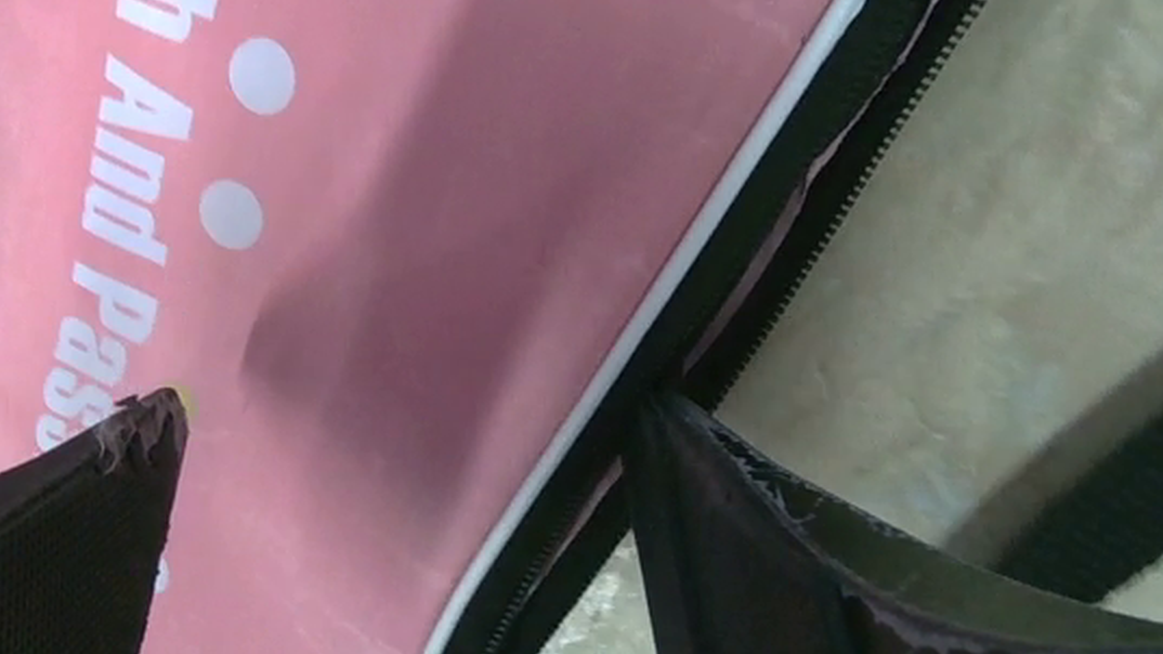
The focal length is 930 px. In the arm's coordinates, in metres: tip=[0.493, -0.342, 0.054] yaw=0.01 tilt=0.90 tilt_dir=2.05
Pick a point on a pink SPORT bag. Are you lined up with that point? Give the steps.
Pink SPORT bag: pixel (429, 14)
Spot straight below the gripper: (424, 412)
Offset right in the picture ≈ 0.006 m
Offset up in the picture ≈ 0.061 m
Picture right, in the arm's axes = (cos(yaw), sin(yaw)) = (cos(0.01), sin(0.01)) = (1.000, 0.010)
Picture up, in the arm's axes = (-sin(yaw), cos(yaw)) = (-0.010, 1.000)
Move = offset right × picture right + offset up × picture up = 0.006 × (1.000, 0.010) + 0.061 × (-0.010, 1.000) = (0.005, 0.061) m
Target = tip + move = (0.493, -0.342) + (0.005, 0.061) = (0.498, -0.281) m
Distance to move = √(0.005² + 0.061²) = 0.061 m
Lined up (within 0.02 m)? 0.061 ≥ 0.02, so no
